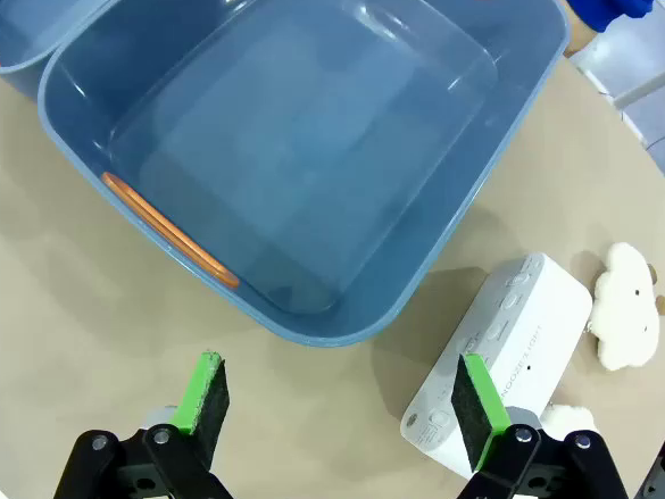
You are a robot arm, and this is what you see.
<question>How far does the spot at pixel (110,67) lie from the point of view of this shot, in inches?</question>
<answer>7.5 in</answer>
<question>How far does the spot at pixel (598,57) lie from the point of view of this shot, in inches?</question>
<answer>59.6 in</answer>
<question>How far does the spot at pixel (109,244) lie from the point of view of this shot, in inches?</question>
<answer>9.2 in</answer>
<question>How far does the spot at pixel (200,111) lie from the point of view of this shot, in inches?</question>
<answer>9.6 in</answer>
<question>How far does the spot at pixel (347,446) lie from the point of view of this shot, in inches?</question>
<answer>9.7 in</answer>
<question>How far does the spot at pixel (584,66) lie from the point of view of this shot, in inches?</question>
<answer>57.5 in</answer>
